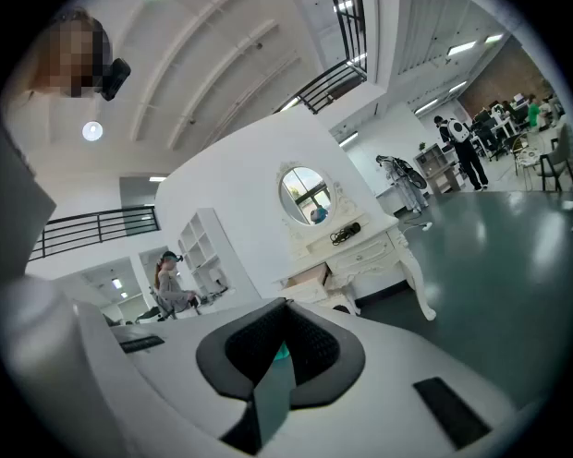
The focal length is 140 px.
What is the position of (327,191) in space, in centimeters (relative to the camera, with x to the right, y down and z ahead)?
(35.0, -31.8, 113.8)

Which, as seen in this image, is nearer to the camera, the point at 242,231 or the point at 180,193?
the point at 242,231

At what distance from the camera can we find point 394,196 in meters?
2.89

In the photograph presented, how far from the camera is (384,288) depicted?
106.8 centimetres

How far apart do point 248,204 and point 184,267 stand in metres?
2.12

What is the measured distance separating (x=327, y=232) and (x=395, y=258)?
1.942 ft

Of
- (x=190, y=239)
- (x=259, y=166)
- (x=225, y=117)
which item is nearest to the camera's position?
(x=259, y=166)

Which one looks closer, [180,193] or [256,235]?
[256,235]

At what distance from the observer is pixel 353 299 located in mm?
1117

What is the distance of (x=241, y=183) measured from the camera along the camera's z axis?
149.1 centimetres

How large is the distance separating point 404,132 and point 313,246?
156.11 inches

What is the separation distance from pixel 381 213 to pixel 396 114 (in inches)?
152.61

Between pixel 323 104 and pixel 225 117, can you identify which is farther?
pixel 225 117

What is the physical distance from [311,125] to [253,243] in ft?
4.45

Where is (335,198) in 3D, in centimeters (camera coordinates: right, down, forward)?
(39.7, -25.3, 109.1)

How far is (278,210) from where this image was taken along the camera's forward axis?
1.34 m

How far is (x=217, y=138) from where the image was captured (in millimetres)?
4506

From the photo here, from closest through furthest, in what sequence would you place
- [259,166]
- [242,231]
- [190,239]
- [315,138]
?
1. [315,138]
2. [259,166]
3. [242,231]
4. [190,239]

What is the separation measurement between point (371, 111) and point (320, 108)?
46.64 inches

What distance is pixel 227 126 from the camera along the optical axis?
438.5cm

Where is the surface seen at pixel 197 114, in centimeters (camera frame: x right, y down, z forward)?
(-307.1, -390.2, 346.9)

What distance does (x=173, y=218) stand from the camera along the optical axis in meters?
2.39

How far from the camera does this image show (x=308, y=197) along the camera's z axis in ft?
4.04
